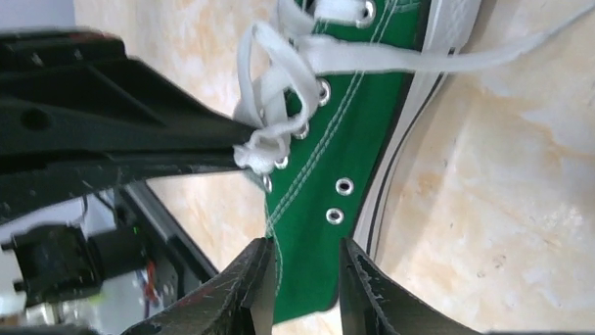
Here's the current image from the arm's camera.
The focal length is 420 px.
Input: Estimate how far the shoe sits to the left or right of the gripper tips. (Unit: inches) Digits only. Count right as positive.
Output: 0.9
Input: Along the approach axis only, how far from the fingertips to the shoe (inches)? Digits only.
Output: 2.6
